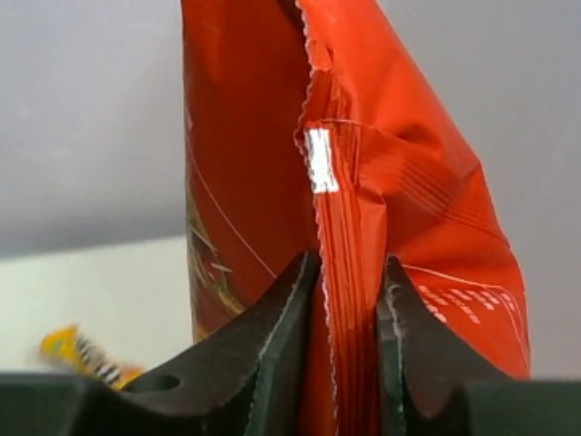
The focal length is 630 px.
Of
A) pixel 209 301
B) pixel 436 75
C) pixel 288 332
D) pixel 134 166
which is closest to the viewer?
pixel 288 332

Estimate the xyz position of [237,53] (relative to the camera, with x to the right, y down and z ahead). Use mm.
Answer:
(-11, -35, 133)

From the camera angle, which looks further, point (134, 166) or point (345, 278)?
point (134, 166)

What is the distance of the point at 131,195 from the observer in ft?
3.239

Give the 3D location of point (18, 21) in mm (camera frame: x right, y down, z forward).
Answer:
(-318, -232, 774)

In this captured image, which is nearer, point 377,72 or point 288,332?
point 288,332

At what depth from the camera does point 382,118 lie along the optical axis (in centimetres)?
12.7

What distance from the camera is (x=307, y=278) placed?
0.125 meters

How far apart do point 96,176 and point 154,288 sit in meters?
0.183

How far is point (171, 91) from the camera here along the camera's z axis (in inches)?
35.38

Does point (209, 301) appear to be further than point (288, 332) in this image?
Yes

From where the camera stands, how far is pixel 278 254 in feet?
0.453

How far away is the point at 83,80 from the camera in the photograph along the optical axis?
2.778ft

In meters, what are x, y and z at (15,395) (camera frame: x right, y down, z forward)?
(-0.015, 0.009, 0.036)

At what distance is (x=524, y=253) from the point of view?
2.388 feet

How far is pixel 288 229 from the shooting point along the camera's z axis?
134 millimetres

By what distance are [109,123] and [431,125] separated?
816 millimetres

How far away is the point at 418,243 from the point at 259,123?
4.4 centimetres

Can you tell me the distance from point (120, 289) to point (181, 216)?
0.173m

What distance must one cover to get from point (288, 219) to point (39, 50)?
0.765m

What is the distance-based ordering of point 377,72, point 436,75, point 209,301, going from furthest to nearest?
point 436,75 > point 209,301 > point 377,72

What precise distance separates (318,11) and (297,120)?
0.86 inches

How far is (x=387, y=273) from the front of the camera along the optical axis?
0.414 ft
